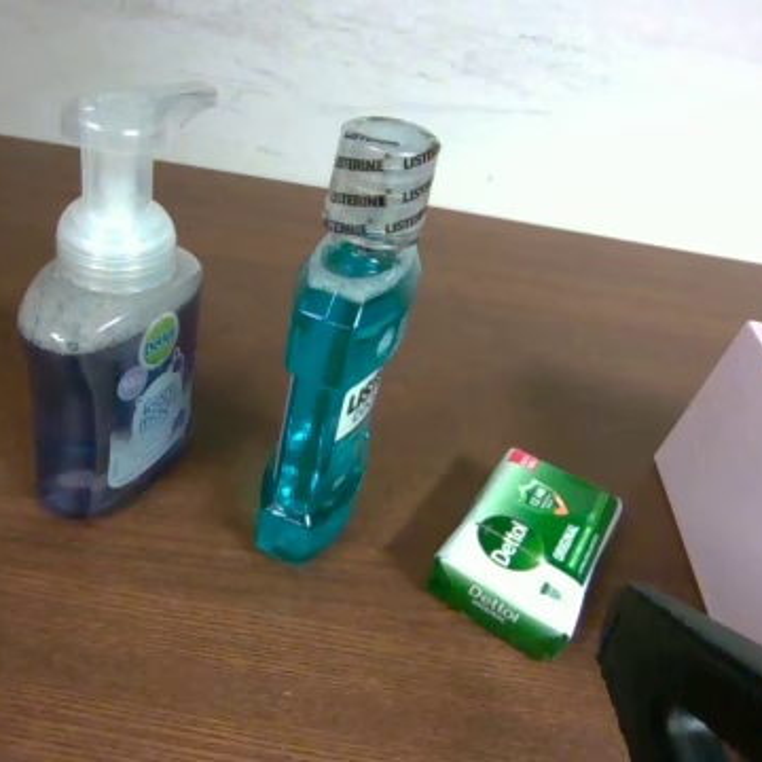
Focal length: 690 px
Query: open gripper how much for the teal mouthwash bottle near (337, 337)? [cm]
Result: Close to 3.7 cm.
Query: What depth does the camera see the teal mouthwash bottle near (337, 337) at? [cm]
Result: The camera is 21.6 cm from the teal mouthwash bottle near (337, 337).
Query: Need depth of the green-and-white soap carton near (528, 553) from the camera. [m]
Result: That's 0.278 m.
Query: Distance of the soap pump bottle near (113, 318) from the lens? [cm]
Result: Depth: 23.7 cm.
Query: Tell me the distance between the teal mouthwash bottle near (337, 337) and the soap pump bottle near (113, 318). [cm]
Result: Somewhere around 7.9 cm.
